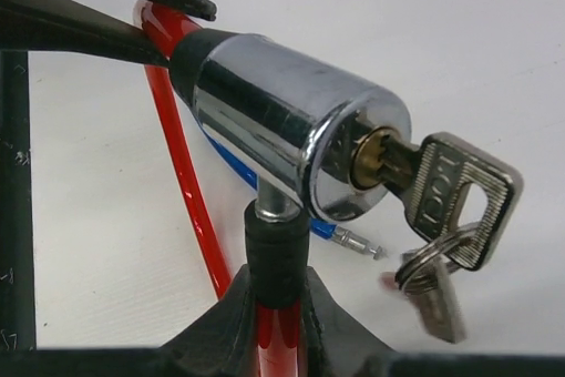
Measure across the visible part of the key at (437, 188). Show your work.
Actual size ≈ 2.7 cm
Opposite edges: (361, 144), (503, 227)
Apparent size = sqrt((503 - 361)^2 + (227 - 144)^2) = 164 px
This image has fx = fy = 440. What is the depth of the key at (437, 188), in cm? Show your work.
Distance = focal length * actual size / apparent size = 440 * 2.7 / 164 = 7.2 cm
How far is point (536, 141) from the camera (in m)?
0.292
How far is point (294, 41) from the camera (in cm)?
36.0
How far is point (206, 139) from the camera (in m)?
0.334
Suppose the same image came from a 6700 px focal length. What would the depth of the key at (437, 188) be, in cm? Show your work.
Distance = focal length * actual size / apparent size = 6700 * 2.7 / 164 = 110.3 cm
